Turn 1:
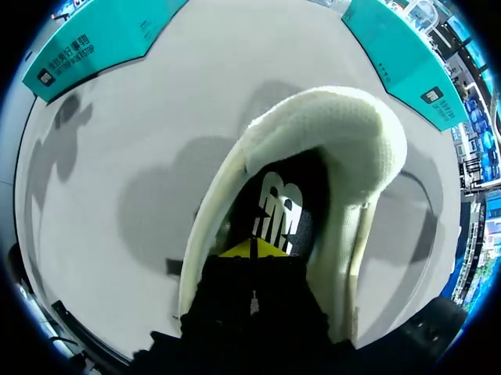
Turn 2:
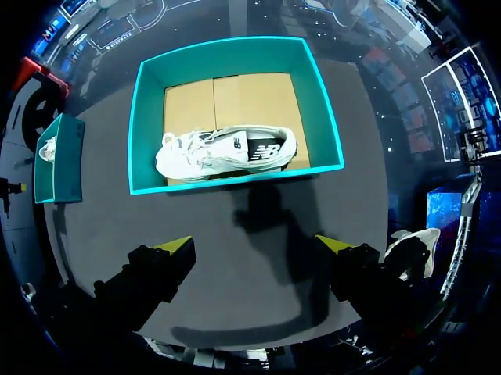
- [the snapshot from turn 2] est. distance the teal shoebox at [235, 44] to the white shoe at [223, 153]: 0.24 metres
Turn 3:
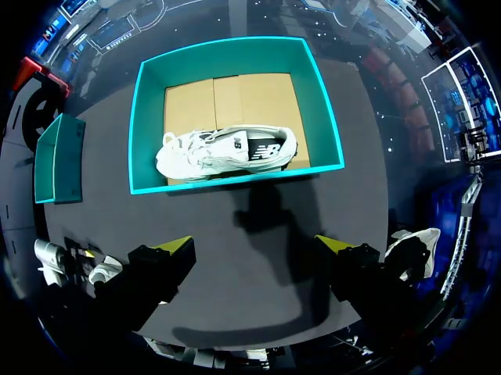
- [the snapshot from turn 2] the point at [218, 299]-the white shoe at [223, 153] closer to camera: The white shoe at [223, 153]
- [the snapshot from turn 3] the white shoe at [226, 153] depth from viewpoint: 0.27 metres
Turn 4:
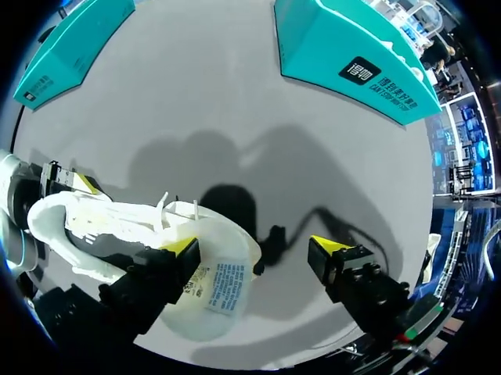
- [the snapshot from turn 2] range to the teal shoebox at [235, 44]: 0.26 metres
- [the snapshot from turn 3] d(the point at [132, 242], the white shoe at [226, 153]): 0.39 metres
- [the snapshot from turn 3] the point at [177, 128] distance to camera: 0.37 metres
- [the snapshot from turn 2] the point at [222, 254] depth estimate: 0.37 metres
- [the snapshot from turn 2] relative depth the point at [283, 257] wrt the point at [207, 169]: 0.08 metres
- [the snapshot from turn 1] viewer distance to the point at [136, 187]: 0.13 metres
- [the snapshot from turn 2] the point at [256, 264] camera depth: 0.37 metres
